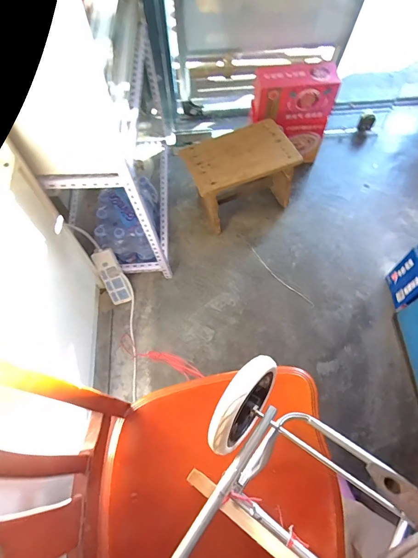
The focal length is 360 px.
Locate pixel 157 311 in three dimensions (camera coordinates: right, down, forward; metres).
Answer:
(-0.178, 0.112, 1.241)

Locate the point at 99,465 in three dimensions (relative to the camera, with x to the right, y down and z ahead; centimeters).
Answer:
(-18.5, 31.5, 60.6)

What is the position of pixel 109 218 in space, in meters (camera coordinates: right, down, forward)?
(-0.323, -0.196, 1.166)

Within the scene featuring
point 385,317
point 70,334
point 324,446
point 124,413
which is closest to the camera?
point 324,446

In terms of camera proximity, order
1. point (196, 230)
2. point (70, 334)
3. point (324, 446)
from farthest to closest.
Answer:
point (196, 230) → point (70, 334) → point (324, 446)

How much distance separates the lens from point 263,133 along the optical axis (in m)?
1.187

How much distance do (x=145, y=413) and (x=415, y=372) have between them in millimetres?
853

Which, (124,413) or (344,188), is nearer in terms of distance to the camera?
(124,413)

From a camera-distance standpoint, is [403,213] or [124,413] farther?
[403,213]

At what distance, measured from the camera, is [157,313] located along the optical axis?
1237 millimetres

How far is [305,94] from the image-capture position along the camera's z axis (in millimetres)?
1225

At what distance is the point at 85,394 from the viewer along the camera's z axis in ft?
1.792

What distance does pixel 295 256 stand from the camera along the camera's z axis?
4.263ft

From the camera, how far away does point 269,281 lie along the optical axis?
1.255 metres

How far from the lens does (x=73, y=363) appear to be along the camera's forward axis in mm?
950

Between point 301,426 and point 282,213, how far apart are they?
0.904 metres

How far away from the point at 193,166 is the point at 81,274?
48.6 cm

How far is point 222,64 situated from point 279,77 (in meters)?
0.903

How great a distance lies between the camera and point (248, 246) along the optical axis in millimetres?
1306

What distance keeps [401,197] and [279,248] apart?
54.1cm

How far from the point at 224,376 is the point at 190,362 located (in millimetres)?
456

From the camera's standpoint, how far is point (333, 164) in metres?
1.453

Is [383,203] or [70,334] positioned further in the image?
[383,203]
